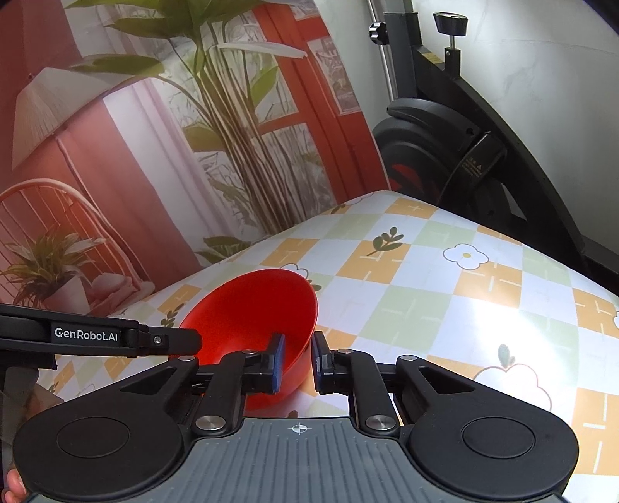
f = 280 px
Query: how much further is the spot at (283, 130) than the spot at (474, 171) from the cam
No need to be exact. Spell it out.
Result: three inches
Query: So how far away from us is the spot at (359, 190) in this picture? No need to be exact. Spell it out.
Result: twenty inches
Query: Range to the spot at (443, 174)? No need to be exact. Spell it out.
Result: eighteen inches
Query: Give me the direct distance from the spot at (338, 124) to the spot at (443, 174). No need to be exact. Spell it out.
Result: eight inches
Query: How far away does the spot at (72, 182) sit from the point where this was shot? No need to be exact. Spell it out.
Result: fifteen inches
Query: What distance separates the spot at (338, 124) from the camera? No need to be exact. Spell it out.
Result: eighteen inches
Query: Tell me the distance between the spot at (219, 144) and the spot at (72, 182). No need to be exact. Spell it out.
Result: eleven inches
